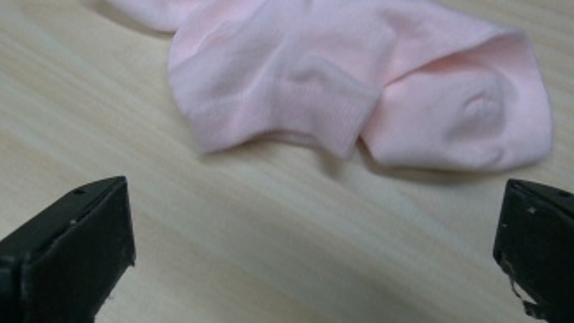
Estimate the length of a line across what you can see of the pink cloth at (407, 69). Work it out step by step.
True span ≈ 14.6 cm
Edge pixels: (171, 51), (539, 79)
Apparent span = √((539 − 171)² + (79 − 51)²) = 369 px
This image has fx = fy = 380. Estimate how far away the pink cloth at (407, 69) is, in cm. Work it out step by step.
Distance from the camera = focal length × true span / apparent span = 380 × 14.6 / 369 = 15.0 cm
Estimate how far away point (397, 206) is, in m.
0.138
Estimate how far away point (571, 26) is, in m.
0.158
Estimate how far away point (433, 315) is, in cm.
12.7
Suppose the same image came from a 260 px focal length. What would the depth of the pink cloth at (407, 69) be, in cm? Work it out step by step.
Distance from the camera = focal length × true span / apparent span = 260 × 14.6 / 369 = 10.3 cm
